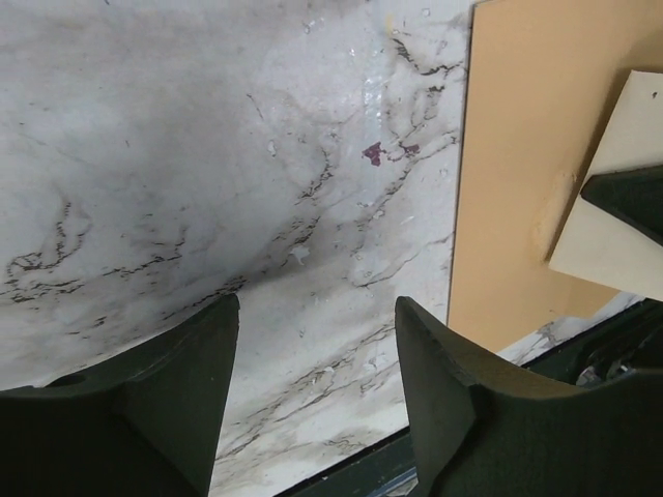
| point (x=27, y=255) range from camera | 112 mm |
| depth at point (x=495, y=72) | 153 mm |
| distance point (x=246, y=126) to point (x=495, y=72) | 98 mm |
